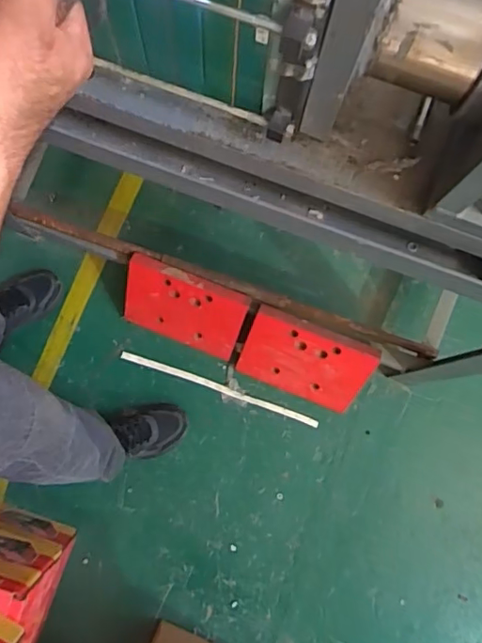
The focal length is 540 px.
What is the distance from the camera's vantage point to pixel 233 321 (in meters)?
1.184

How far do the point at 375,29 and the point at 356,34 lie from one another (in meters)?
0.034

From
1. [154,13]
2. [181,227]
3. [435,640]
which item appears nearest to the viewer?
[154,13]

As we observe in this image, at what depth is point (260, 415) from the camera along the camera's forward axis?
4.172 ft

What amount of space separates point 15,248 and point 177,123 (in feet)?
2.985

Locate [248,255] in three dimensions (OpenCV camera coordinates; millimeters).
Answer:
(17, -165, 1368)

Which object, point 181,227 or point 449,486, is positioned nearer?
point 449,486

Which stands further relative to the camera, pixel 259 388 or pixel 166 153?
pixel 259 388

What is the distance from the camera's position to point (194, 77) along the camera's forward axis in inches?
21.44

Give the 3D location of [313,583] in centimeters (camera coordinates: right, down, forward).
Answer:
(15.6, 57.1, 117.4)

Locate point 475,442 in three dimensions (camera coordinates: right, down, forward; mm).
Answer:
(525, 273, 1251)

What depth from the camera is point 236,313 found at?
3.815ft

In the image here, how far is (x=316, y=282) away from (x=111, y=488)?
708mm

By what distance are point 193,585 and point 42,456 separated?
61.0cm

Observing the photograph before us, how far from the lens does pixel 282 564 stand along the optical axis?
1.199 meters

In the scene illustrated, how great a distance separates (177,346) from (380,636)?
77.6 centimetres

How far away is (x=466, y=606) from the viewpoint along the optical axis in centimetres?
117.3

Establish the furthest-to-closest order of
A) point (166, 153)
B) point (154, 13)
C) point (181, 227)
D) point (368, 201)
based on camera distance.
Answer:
point (181, 227), point (166, 153), point (368, 201), point (154, 13)

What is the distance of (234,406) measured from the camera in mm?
1278

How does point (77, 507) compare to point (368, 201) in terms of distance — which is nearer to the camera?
point (368, 201)

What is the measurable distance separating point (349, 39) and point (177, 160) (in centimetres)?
27.2

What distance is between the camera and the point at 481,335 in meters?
1.334

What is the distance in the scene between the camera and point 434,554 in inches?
47.69
